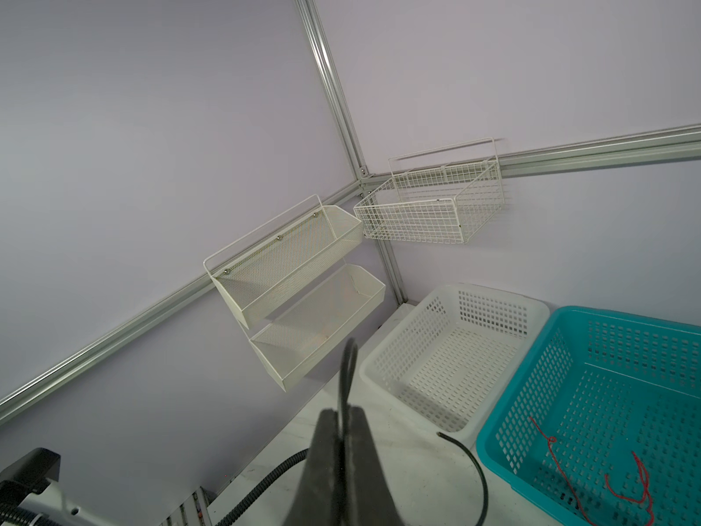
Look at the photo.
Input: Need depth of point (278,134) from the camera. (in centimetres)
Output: 69.8 centimetres or so.
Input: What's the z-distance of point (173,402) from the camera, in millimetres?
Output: 617 millimetres from the camera.
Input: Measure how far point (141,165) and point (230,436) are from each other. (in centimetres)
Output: Straight line: 59.5 centimetres.
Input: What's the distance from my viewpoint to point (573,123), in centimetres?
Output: Approximately 46.5 centimetres.
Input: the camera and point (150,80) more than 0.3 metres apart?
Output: Yes.
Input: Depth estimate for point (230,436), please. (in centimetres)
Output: It's about 70.4 centimetres away.
